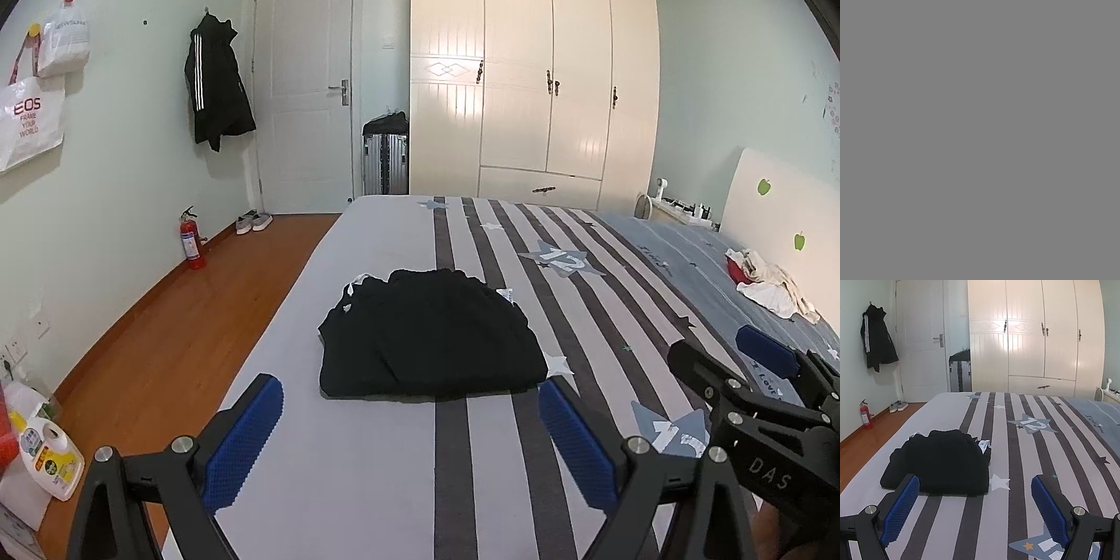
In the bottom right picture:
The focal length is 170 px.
Find the depth of the white label at (983,445). Report lengths in cm. A rough figure will do. Write numbers in words.
Answer:
Fifty-one centimetres
Give me the depth of the spot at (1078,375). Report lengths in cm. A rough figure will do. Write numbers in words.
Answer:
One hundred fifty-two centimetres
Relative to the camera, is the spot at (971,409) nearer than the spot at (946,316)?
Answer:
Yes
Which is nearest the camera out of the spot at (879,330) and the spot at (900,549)?
Answer:
The spot at (900,549)
how far is it the white label at (983,445) to the spot at (1018,334)
Report lengths in cm. A rough figure will do. Write numbers in words.
Answer:
One hundred thirty-eight centimetres
what is distance of the spot at (1018,334) to the camera
Report lengths in cm. A rough figure will do. Write numbers in words.
Answer:
One hundred forty-six centimetres
Estimate depth: the spot at (981,522). Report lengths in cm. A rough figure will do. Write numbers in words.
Answer:
Thirty centimetres
